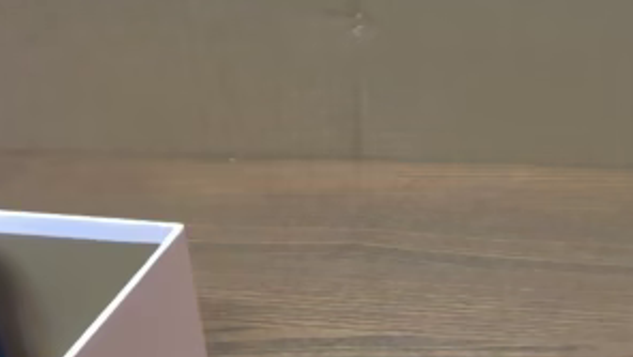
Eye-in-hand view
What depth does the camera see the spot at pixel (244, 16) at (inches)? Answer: 24.1 in
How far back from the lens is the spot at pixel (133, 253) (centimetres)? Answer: 34.5 cm
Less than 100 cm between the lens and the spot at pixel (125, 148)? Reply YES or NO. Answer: YES
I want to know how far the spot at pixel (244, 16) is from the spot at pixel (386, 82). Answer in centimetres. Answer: 13.5 cm
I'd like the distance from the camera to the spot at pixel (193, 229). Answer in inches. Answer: 21.5 in
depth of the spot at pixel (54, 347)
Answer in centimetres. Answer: 39.1 cm
